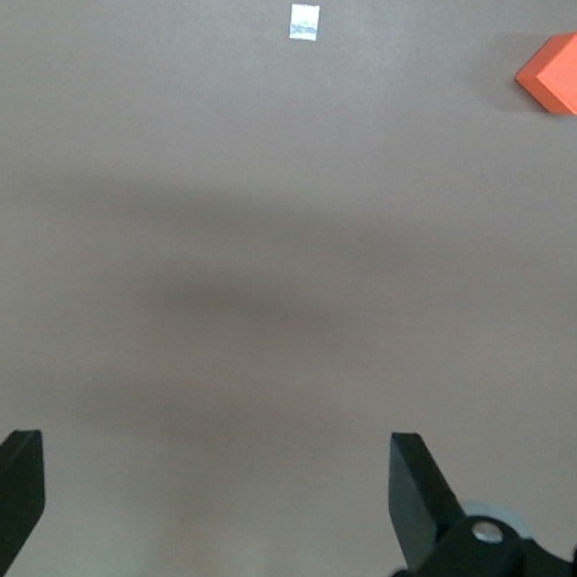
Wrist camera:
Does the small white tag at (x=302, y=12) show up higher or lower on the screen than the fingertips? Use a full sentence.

In the shot, the small white tag at (x=302, y=12) appears higher than the fingertips.

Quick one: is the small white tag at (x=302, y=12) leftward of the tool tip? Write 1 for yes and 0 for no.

0

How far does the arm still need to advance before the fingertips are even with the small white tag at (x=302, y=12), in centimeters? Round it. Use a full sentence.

Looking down the gripper's axis, the fingertips are behind the small white tag at (x=302, y=12) by 38 cm.

